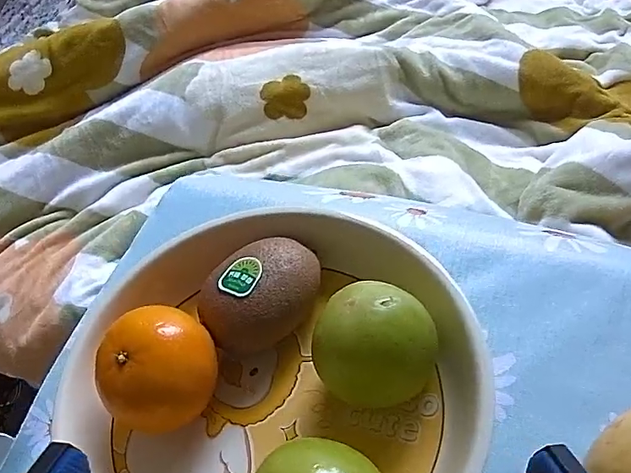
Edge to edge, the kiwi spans 0.061 metres.
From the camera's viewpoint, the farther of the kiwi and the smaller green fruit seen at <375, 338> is the kiwi.
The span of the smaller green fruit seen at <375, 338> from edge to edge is 0.050 metres.
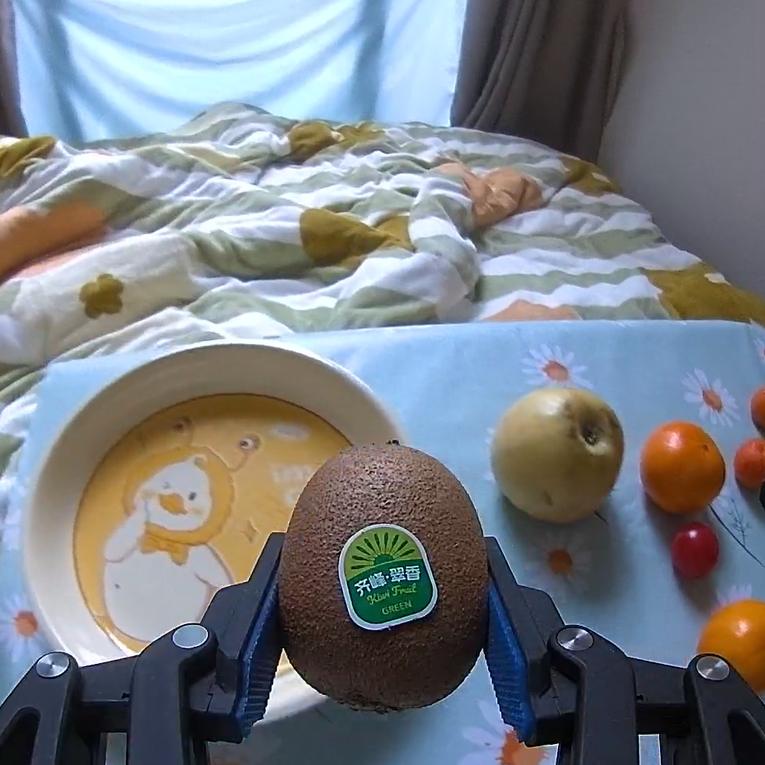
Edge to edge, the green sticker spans 0.017 metres.
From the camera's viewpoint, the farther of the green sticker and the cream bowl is the cream bowl.
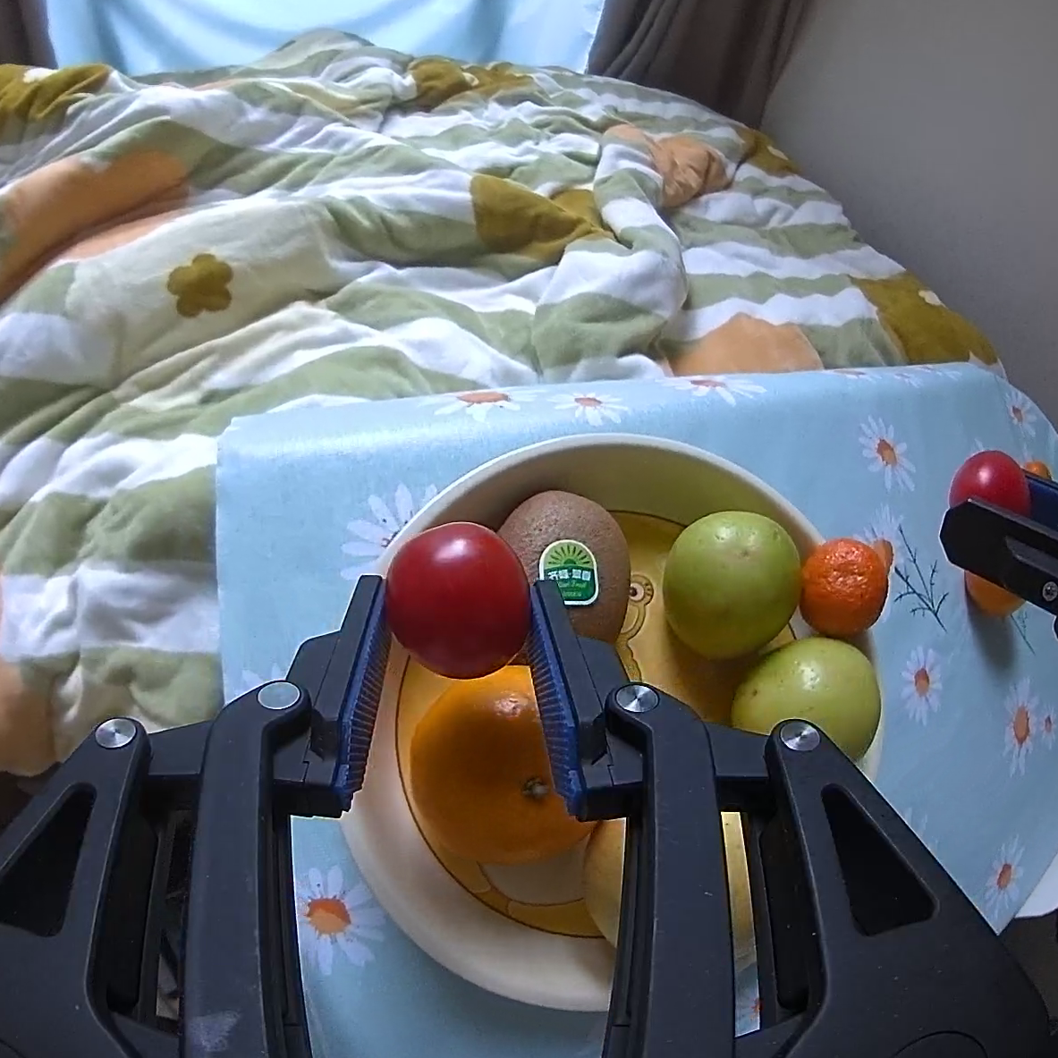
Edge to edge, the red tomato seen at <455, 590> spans 0.029 metres.
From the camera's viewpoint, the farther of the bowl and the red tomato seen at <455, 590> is the bowl.
